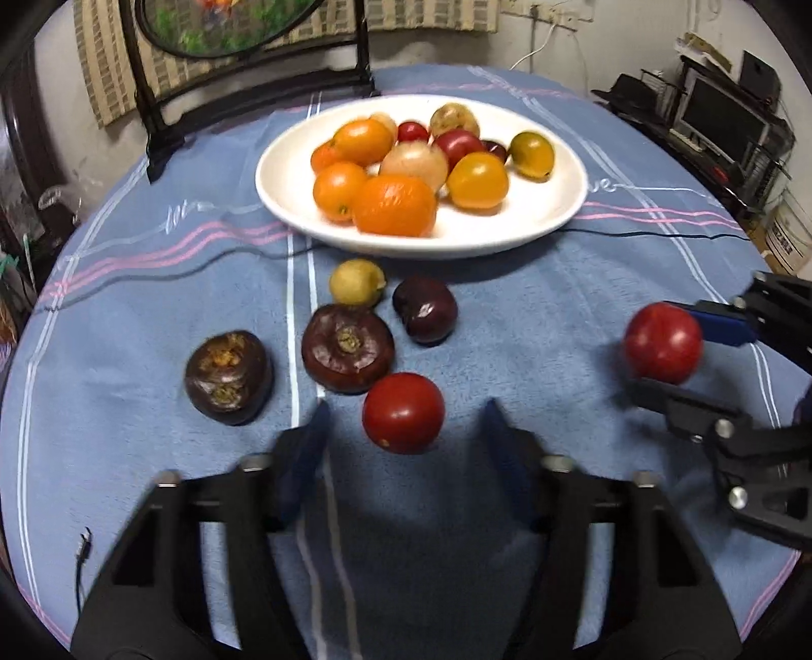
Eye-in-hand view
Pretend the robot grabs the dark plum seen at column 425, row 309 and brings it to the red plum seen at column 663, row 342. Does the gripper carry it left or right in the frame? Right
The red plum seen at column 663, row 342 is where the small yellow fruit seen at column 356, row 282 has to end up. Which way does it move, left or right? Right
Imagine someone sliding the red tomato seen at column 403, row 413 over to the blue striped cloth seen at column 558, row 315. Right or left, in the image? Right
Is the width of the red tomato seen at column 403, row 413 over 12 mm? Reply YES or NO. YES
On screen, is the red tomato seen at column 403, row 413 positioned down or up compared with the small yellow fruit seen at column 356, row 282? Down
